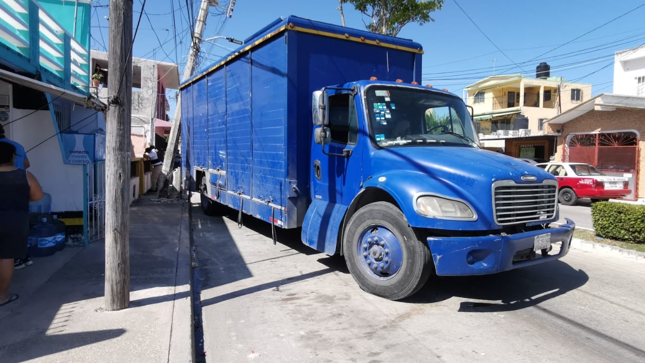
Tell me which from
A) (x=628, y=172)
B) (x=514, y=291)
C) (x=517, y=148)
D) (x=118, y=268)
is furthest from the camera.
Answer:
(x=517, y=148)

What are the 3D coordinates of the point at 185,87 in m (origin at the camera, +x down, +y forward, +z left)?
(-2.58, 11.46, 3.74)

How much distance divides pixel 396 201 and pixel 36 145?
18.6 feet

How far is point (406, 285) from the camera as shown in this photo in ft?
14.9

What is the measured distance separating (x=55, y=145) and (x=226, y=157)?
297 cm

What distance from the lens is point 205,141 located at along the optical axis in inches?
392

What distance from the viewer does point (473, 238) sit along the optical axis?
13.6ft

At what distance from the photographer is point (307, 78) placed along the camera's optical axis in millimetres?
5947

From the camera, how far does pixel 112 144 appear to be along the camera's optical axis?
403 centimetres

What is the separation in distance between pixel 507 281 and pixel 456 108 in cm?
236

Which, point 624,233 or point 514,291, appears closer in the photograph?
point 514,291

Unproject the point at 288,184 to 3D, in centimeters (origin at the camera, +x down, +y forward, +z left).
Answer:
(4, 599, 48)

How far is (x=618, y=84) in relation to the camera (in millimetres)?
21671

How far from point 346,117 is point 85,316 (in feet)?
12.1

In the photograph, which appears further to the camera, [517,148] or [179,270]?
[517,148]

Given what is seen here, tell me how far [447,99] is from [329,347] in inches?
146

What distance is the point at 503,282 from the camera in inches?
216

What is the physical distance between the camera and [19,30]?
19.2 ft

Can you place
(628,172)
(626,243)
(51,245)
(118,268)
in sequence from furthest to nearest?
(628,172) → (626,243) → (51,245) → (118,268)

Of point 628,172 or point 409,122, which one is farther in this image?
point 628,172

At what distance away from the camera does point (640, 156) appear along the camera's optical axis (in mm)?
17026

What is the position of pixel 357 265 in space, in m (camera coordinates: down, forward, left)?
(0.99, 5.05, -0.41)

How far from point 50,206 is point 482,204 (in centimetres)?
640
